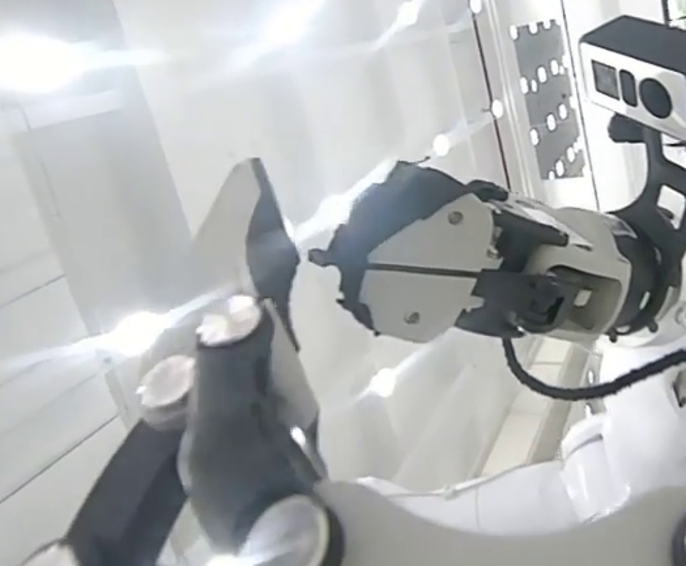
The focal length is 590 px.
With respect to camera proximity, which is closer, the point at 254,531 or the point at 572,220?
the point at 254,531

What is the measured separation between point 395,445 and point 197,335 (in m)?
6.17

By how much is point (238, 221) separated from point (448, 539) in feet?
0.25

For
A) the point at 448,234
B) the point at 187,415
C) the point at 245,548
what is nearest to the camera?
the point at 245,548

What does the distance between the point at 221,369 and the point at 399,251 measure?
163mm

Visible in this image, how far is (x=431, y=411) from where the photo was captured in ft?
21.22

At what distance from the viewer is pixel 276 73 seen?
4.83m

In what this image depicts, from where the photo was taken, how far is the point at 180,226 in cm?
419.5

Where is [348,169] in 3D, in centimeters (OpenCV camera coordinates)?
(6.3, -106.5, 549.9)

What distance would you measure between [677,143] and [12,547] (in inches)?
156.62

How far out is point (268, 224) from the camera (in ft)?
0.44

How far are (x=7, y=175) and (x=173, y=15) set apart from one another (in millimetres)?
1511

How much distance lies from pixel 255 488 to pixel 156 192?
13.965ft

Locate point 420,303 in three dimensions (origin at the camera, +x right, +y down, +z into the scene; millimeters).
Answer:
(35, 8, 263)

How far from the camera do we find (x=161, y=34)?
159.72 inches

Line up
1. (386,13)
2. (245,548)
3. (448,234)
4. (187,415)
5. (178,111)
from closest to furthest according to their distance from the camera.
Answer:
(245,548) → (187,415) → (448,234) → (178,111) → (386,13)

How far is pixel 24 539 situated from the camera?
3.73m

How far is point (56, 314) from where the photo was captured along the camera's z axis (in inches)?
147.29

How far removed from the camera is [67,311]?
3780 millimetres

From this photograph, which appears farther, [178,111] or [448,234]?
[178,111]

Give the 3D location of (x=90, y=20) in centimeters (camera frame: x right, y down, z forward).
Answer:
(-148.6, -161.9, 380.1)

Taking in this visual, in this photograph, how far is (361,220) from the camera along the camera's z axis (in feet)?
0.87

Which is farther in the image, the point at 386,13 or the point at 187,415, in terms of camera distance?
the point at 386,13
